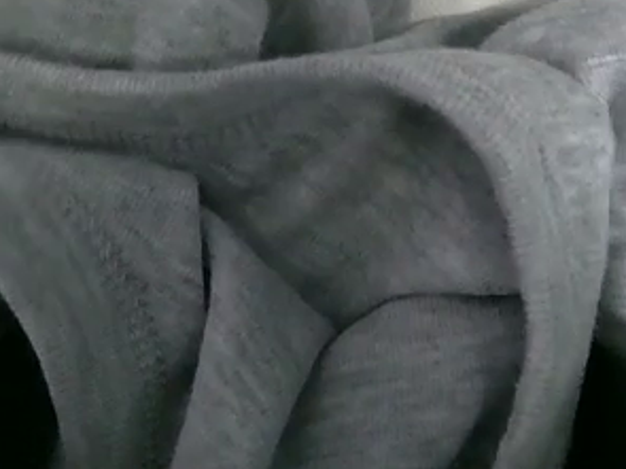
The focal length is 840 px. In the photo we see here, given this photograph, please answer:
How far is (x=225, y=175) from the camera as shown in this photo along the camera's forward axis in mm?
114

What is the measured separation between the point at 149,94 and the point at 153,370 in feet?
0.120

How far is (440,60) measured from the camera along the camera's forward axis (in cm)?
10.0

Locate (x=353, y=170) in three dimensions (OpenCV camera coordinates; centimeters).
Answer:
(0.5, -0.9, 11.1)

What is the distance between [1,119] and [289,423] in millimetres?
56

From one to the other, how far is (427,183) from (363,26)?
0.025m

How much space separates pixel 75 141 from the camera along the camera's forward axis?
113mm

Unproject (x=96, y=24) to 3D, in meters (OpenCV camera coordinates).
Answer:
(-0.030, -0.029, 0.114)

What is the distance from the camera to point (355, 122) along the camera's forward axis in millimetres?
109

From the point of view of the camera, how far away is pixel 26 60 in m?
0.110

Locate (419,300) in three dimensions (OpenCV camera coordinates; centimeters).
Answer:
(1.4, 0.9, 11.1)

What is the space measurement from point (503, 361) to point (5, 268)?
0.064 metres

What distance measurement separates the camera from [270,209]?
115 mm

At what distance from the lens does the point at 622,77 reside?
112 millimetres

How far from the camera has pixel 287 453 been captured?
113 mm

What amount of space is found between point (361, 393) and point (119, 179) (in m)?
0.043

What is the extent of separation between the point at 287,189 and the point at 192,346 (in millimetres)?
25

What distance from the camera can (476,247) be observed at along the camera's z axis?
4.20 inches
